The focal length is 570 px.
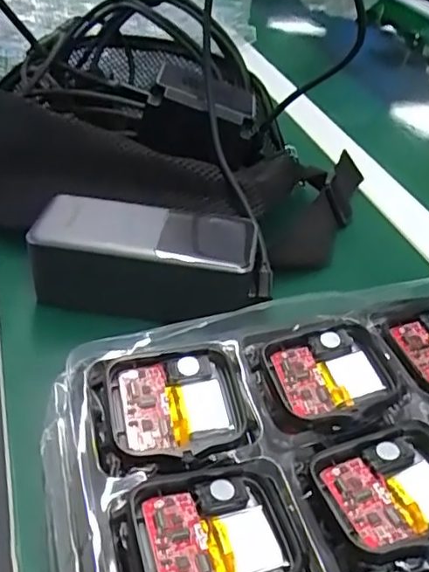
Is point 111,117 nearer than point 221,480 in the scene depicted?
No

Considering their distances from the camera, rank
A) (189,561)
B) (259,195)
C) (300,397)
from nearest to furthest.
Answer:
(189,561) < (300,397) < (259,195)

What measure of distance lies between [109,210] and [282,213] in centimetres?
13.2

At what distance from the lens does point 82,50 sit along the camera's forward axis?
0.49 meters

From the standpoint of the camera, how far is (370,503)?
166mm

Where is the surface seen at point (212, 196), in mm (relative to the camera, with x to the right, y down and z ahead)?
(-1, -62, 398)

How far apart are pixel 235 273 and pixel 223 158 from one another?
0.370 ft

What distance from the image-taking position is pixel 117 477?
16.7cm

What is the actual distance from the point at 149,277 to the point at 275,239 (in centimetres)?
10.9

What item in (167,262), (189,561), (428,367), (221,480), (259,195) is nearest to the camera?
(189,561)

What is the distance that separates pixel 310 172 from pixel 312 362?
0.870 ft

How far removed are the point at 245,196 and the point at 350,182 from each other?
4.62 inches

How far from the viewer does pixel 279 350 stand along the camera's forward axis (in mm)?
209

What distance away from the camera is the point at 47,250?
33.2cm

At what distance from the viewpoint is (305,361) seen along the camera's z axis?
205mm

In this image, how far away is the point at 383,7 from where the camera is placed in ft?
3.66

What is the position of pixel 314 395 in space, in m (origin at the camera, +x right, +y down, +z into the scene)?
(0.034, 0.037, 0.193)

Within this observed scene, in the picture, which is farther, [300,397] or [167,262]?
[167,262]

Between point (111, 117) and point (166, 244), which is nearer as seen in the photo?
point (166, 244)

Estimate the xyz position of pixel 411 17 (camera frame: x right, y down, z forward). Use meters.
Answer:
(0.384, -0.521, 1.115)

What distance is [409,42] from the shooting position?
119.0cm

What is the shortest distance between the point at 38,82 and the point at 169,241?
0.18m

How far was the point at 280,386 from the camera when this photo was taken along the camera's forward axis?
0.20m
